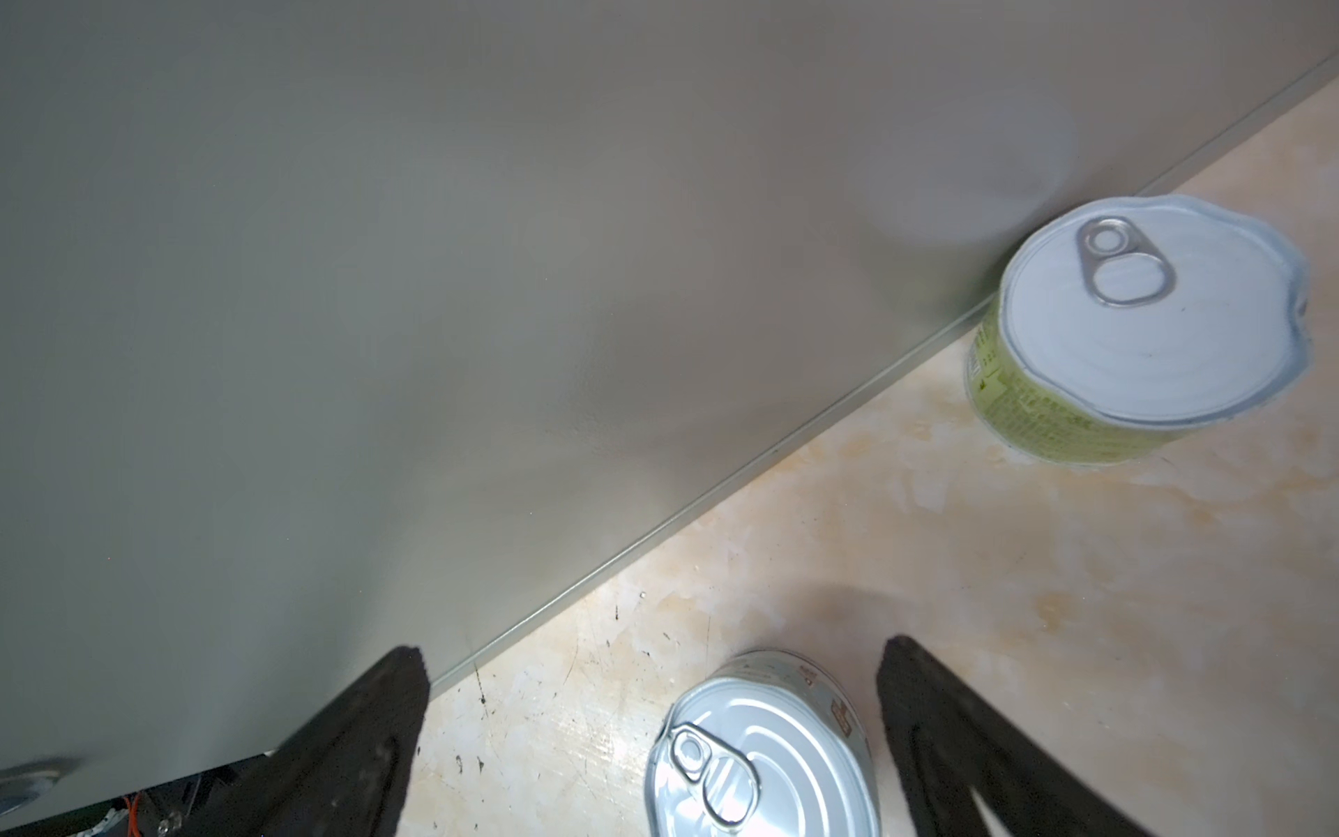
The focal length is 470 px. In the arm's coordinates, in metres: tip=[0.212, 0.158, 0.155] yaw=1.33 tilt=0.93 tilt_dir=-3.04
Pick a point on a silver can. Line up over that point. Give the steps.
Silver can: pixel (761, 754)
Spot straight below the gripper: (775, 628)
Gap right in the image ≈ 0.003 m
Gap up in the image ≈ -0.032 m
Image right, in the arm's axes = (cos(yaw), sin(yaw)) = (cos(1.33), sin(1.33)) = (0.238, 0.971)
Image up, in the arm's axes = (-sin(yaw), cos(yaw)) = (-0.971, 0.238)
Move = gap right · image right + gap up · image up = 0.003 · (0.238, 0.971) + (-0.032) · (-0.971, 0.238) = (0.032, -0.005) m
Goal = tip + move = (0.212, 0.158) + (0.032, -0.005) = (0.244, 0.153) m
Distance to move = √(0.032² + (-0.005)²) = 0.032 m
Lined up before moving (within 0.02 m)? 0.032 ≥ 0.02, so no
